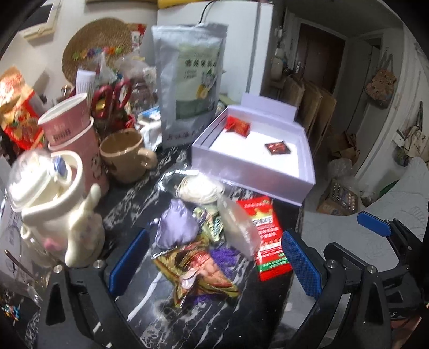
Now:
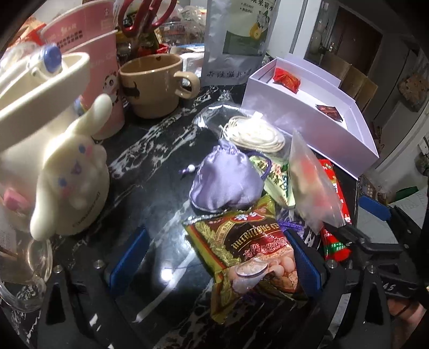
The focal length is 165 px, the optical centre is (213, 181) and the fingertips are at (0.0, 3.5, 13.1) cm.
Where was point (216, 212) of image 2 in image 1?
[170, 248]
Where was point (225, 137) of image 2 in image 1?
[178, 195]
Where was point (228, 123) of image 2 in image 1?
[181, 183]
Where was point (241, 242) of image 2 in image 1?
[184, 262]
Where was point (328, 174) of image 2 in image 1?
[263, 209]
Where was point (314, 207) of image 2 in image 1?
[234, 240]
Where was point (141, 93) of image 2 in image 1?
[117, 168]
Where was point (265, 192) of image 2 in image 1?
[202, 232]
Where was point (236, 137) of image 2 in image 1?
[185, 194]
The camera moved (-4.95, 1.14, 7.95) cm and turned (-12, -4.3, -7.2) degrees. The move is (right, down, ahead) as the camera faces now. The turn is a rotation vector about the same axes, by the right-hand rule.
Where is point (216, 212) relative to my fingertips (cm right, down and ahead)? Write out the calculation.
Same point in image 1: (170, 248)
Lens distortion: too large to triangulate
Depth: about 12.7 cm
Right of the camera = (x - centre x) * depth / focal length = (216 - 213) * 12.7 / 165 = 0.2 cm
Down from the camera = (y - centre y) * depth / focal length = (212 - 181) * 12.7 / 165 = 2.4 cm
From the fingertips = (right, down, depth) - fingertips = (0.2, 2.4, 12.7) - (0.0, 3.5, 13.1) = (0.2, -1.1, -0.4) cm
Would closing now pinch that exact spot? maybe
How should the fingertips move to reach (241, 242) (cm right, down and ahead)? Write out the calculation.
Same point in image 1: (184, 262)
Lens distortion: too large to triangulate
Depth: about 10.0 cm
Right of the camera: about 1.8 cm
Down from the camera: about 3.9 cm
From the fingertips = (right, down, depth) - fingertips = (1.8, 3.9, 10.0) - (0.0, 3.5, 13.1) = (1.8, 0.4, -3.1) cm
Would closing now pinch that exact spot? maybe
